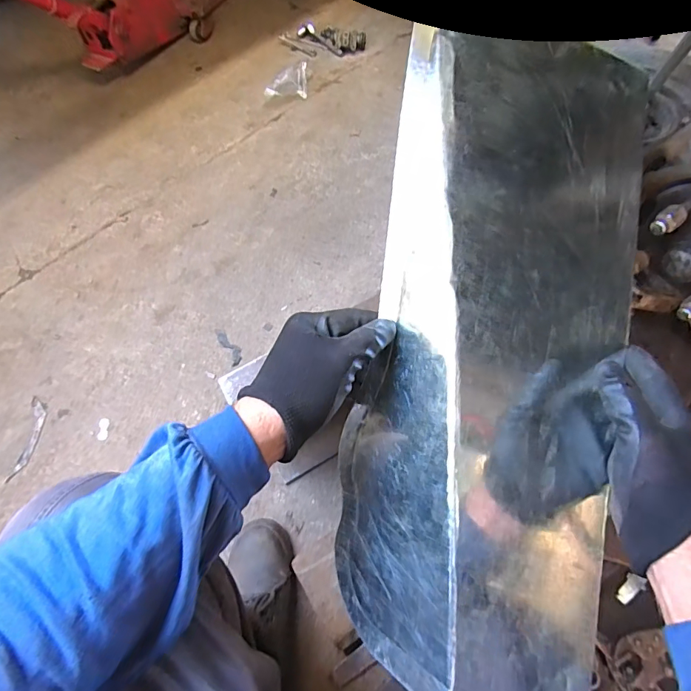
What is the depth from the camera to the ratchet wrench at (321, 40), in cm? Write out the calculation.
Edges: (296, 31), (344, 52)
True size across the line of sight ~ 17.1 cm
Size in the image = sqrt((344 - 296)**2 + (52 - 31)**2) = 52 px
Focal length ~ 440 px
Depth = focal length * true size / size in the image = 440 * 17.1 / 52 = 144.7 cm
